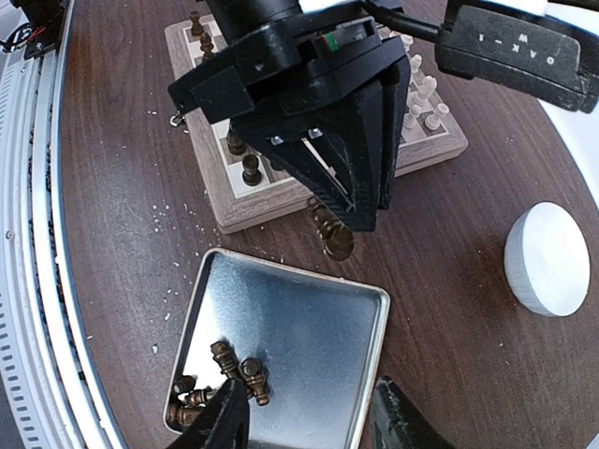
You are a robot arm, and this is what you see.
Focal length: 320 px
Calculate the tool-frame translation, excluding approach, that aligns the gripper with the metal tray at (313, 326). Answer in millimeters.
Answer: Right by 6 millimetres, then down by 103 millimetres
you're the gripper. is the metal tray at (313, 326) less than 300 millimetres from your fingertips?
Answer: Yes
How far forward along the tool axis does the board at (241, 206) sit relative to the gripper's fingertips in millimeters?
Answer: 189 millimetres
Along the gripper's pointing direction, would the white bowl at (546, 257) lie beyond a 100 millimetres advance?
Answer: Yes
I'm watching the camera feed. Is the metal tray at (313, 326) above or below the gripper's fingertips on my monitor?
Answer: Above
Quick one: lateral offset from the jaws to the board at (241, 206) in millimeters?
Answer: Left by 55 millimetres
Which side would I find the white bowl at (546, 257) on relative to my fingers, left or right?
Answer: Right
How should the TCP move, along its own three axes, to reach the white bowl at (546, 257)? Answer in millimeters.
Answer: Right by 277 millimetres, then down by 68 millimetres, then forward by 190 millimetres
